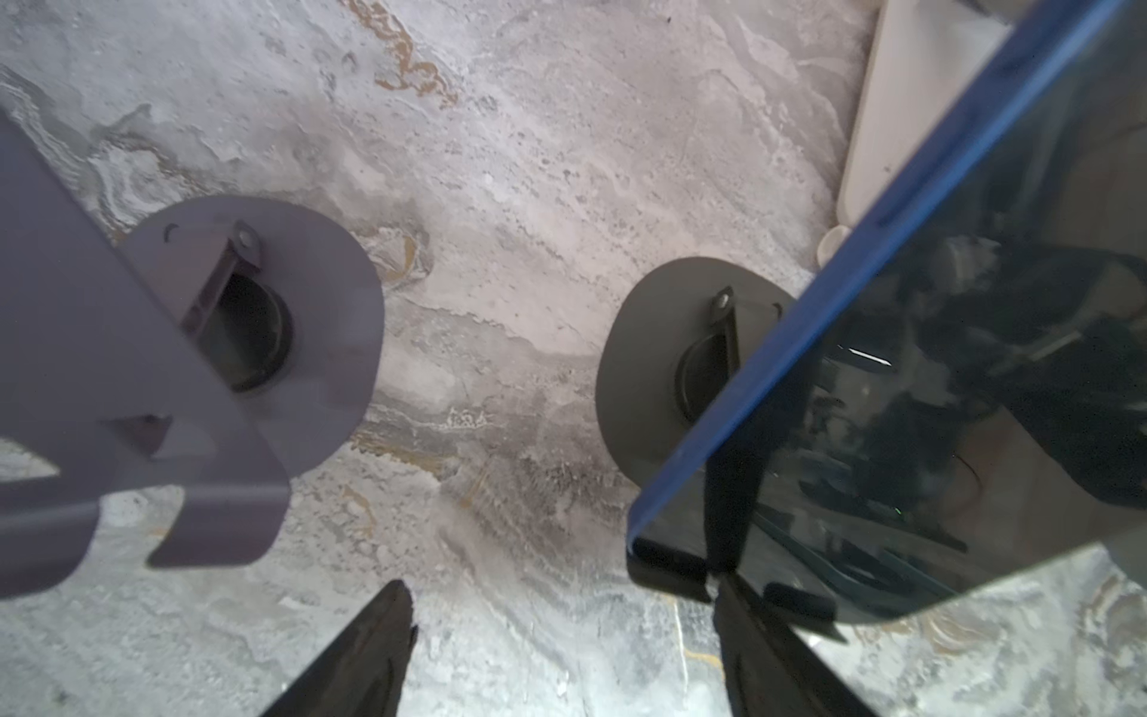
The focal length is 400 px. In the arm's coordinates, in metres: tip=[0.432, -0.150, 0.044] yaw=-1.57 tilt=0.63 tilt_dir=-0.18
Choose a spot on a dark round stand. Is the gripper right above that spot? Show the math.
Dark round stand: pixel (652, 372)
Spot straight below the gripper: (544, 562)
Offset right in the image ≈ 0.037 m
Offset up in the image ≈ 0.056 m
Image right, in the arm's axes = (cos(yaw), sin(yaw)) = (cos(-1.57), sin(-1.57)) = (0.001, -1.000)
Image up, in the arm's axes = (-sin(yaw), cos(yaw)) = (1.000, 0.001)
Move = offset right · image right + offset up · image up = 0.037 · (0.001, -1.000) + 0.056 · (1.000, 0.001) = (0.056, -0.037) m
Target = tip + move = (0.432, -0.150) + (0.056, -0.037) = (0.488, -0.187) m
Distance to move = √(0.056² + (-0.037)²) = 0.067 m
Lined up (within 0.02 m)? 0.067 ≥ 0.02, so no
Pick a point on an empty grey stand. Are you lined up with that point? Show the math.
Empty grey stand: pixel (298, 323)
Spot straight below the gripper: (544, 562)
Offset right in the image ≈ -0.077 m
Offset up in the image ≈ 0.070 m
Image right, in the arm's axes = (cos(yaw), sin(yaw)) = (cos(-1.57), sin(-1.57)) = (0.001, -1.000)
Image up, in the arm's axes = (-sin(yaw), cos(yaw)) = (1.000, 0.001)
Move = offset right · image right + offset up · image up = -0.077 · (0.001, -1.000) + 0.070 · (1.000, 0.001) = (0.070, 0.077) m
Target = tip + move = (0.432, -0.150) + (0.070, 0.077) = (0.502, -0.073) m
Distance to move = √(0.070² + 0.077²) = 0.104 m
Lined up (within 0.02 m)? 0.104 ≥ 0.02, so no
